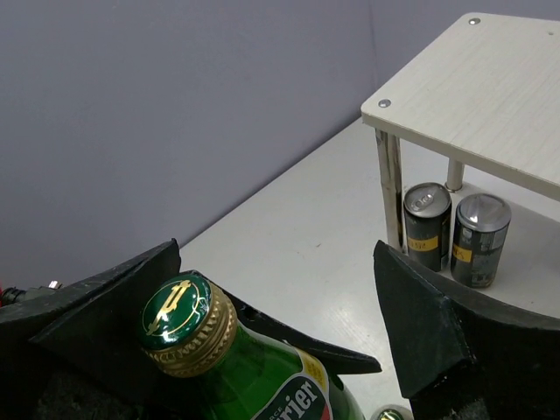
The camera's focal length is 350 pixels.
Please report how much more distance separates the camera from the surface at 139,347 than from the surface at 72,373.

33 mm farther.

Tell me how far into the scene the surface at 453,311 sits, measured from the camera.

Its depth is about 77 mm.

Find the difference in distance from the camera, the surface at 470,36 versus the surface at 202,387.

By about 246 mm.

